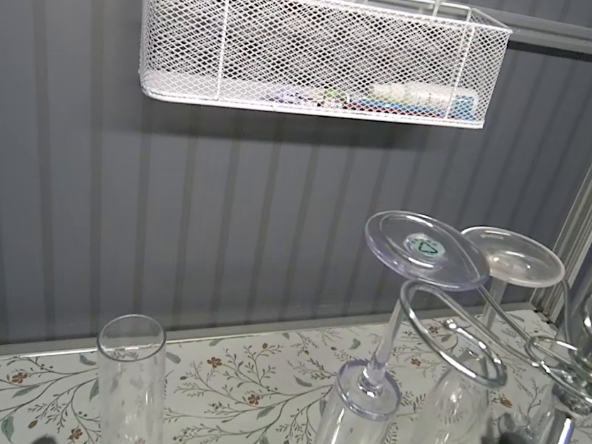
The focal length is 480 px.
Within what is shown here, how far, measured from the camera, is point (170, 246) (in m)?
0.652

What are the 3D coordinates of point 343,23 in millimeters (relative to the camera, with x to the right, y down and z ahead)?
(45, -180, 450)

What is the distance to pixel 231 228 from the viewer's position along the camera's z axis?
2.201 feet

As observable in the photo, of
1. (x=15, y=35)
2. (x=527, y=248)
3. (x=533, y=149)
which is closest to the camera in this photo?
(x=527, y=248)

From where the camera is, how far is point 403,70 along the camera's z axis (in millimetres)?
499

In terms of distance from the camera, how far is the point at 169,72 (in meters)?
0.424

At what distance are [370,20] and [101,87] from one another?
30.5 centimetres

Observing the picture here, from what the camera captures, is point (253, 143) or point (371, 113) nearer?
point (371, 113)

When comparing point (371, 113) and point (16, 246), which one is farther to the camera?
point (16, 246)

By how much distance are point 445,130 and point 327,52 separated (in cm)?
31.8

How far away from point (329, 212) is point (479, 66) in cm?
28.4

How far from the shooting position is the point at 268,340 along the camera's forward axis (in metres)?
0.713

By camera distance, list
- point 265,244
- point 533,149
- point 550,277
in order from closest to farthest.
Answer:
point 550,277
point 265,244
point 533,149

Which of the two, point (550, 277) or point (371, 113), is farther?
point (371, 113)

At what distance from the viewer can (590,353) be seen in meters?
0.249

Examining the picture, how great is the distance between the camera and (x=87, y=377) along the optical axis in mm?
595

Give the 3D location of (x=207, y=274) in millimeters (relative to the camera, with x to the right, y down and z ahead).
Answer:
(-131, 70, 696)

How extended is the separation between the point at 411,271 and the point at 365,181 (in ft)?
1.519

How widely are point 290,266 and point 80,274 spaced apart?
0.986 feet

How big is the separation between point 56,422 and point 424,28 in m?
0.565

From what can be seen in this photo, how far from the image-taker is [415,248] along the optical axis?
27.6cm

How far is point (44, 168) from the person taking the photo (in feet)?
1.793

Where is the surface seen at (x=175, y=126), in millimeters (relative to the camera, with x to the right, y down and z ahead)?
(-149, -111, 575)
